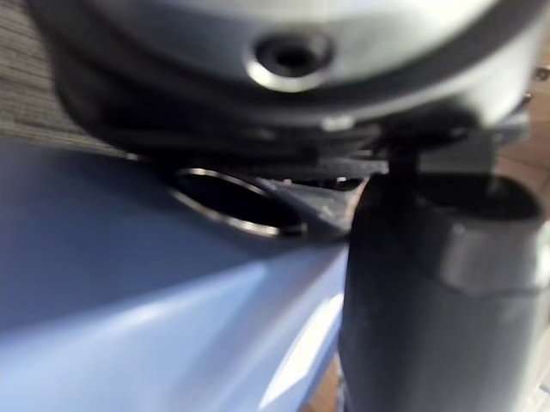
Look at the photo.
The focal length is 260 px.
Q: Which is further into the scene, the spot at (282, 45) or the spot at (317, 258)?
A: My answer is the spot at (317, 258).
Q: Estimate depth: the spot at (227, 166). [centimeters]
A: Approximately 6.6 cm.
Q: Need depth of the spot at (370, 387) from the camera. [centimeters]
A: 5.4 cm or so.
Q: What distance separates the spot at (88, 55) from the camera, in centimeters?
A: Roughly 3.5 cm from the viewpoint.
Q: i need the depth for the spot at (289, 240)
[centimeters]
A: 6.1 cm from the camera.
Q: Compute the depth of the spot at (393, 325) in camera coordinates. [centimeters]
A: Roughly 4.6 cm.
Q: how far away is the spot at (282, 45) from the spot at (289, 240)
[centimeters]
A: Best guess: 3.9 cm.
